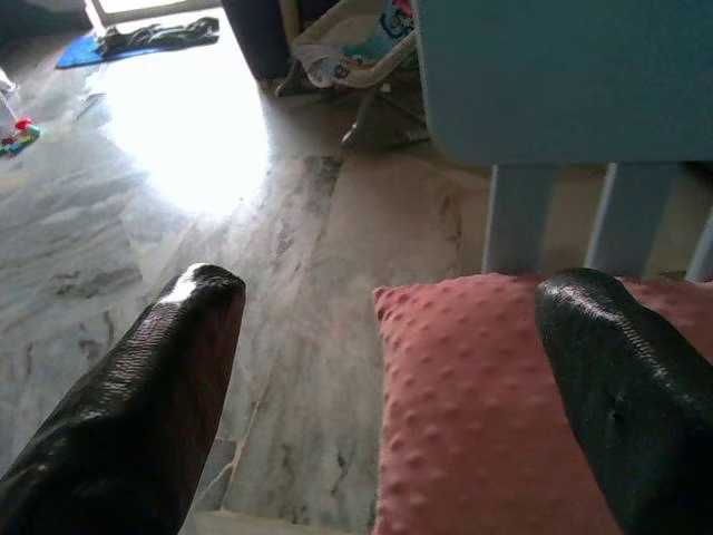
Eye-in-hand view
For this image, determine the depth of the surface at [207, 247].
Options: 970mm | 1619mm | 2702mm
970mm

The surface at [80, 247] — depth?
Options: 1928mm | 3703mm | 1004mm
1004mm

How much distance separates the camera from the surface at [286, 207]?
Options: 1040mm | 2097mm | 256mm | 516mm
1040mm

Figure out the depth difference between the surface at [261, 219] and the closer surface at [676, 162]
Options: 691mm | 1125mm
691mm

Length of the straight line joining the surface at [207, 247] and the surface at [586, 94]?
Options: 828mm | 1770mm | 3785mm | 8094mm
828mm

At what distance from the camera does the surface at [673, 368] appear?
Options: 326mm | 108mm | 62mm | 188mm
62mm

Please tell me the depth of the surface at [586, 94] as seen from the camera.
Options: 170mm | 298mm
298mm

